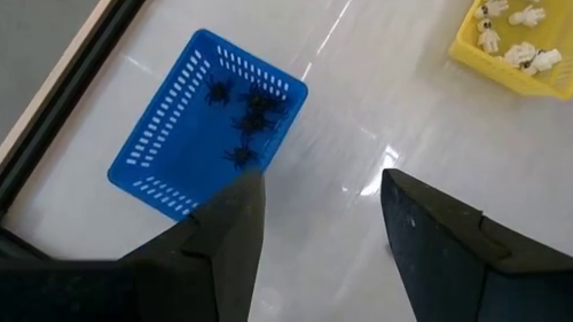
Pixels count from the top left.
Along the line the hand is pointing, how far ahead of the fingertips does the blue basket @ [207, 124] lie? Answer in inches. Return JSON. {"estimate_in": 10}
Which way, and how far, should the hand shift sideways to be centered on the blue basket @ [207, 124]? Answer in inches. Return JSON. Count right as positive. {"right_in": -4}
